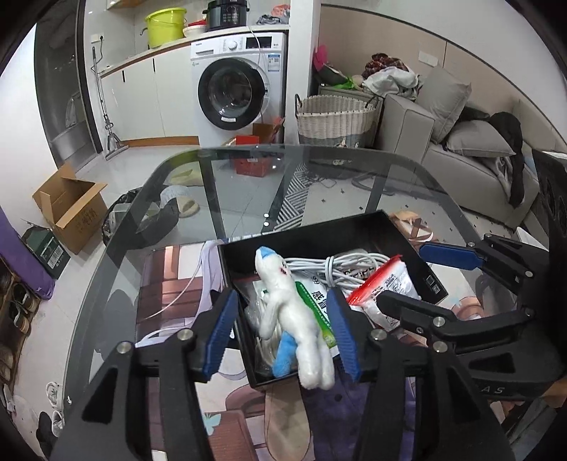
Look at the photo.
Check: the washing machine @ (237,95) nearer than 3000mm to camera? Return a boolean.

True

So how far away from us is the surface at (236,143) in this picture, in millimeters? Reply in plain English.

The surface at (236,143) appears at a camera distance of 1072mm.

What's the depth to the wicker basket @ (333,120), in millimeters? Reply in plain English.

The range from the camera to the wicker basket @ (333,120) is 920mm.

